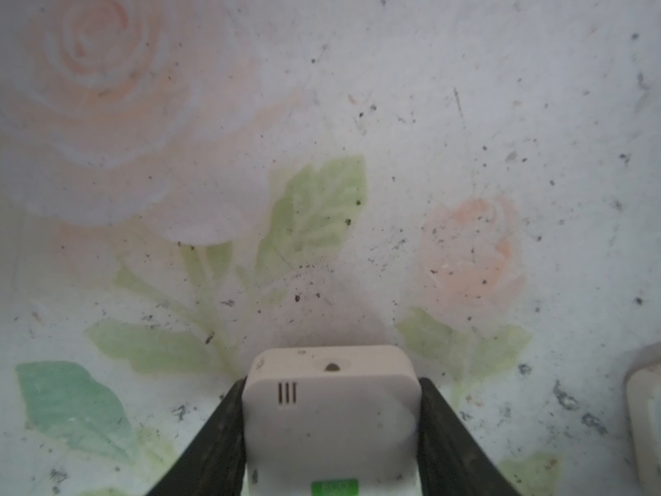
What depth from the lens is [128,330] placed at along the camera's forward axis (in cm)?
10.8

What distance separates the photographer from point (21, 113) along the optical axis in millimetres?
97

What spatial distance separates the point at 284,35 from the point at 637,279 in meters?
0.160

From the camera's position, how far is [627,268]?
109mm

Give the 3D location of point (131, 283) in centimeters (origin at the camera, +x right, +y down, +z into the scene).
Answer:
(-7.4, 1.2, 10.5)

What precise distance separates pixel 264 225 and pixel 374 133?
0.051 meters

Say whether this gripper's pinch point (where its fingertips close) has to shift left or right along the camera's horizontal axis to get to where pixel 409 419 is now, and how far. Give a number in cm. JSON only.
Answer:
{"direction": "right", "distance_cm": 2.2}

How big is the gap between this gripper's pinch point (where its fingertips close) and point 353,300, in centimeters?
3.3

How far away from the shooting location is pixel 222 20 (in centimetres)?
9.4

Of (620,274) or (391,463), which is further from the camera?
(620,274)

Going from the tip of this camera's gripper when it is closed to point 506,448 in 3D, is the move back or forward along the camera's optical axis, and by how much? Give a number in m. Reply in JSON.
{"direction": "forward", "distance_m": 0.022}

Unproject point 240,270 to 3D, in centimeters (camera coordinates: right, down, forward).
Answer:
(-3.4, 0.8, 10.6)

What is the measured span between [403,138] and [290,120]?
42mm

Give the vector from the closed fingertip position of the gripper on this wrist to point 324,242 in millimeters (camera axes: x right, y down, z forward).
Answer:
(-2, -50, 9)

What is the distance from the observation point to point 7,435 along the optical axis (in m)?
0.112

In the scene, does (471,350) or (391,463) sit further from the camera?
(471,350)

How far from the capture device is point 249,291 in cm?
10.7

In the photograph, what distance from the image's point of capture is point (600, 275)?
109 mm

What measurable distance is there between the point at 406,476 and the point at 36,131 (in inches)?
6.37

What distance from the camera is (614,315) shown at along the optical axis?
11.1cm

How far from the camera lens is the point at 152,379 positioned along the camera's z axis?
11.0 cm

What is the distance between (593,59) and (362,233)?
103 millimetres

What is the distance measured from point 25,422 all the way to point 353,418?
130 mm

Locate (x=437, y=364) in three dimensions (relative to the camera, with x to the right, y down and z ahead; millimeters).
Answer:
(43, 43, 112)

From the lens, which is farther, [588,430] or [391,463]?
[588,430]
